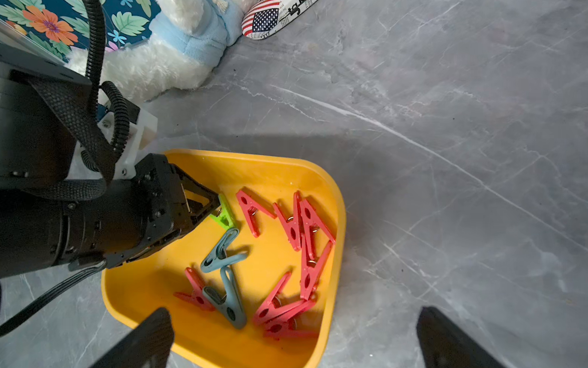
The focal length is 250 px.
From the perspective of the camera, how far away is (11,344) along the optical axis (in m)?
0.37

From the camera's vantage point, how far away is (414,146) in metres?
0.25

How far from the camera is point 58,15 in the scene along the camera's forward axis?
0.47 meters

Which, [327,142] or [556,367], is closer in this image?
[556,367]

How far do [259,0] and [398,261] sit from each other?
1.208 ft

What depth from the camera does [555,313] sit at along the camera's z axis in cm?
18.6

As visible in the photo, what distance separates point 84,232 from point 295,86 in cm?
26.6

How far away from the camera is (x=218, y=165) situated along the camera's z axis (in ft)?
0.89

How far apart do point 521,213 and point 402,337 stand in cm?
13.5

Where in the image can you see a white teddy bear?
[190, 36]

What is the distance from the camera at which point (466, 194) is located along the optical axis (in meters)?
0.23

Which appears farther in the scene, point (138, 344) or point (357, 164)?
point (357, 164)

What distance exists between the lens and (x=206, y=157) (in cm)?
26.3

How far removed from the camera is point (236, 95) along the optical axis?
359 mm

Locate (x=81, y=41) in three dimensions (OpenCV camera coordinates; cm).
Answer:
(-45.9, -28.6, 52.5)

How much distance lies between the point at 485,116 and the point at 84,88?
1.002 feet

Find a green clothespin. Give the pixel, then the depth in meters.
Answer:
(226, 217), 0.295 meters

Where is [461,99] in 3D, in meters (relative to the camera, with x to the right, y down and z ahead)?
(0.165, -0.078, 0.252)

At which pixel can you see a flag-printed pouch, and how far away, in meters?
(292, 0), 0.336 meters

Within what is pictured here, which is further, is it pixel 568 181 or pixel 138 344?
pixel 568 181
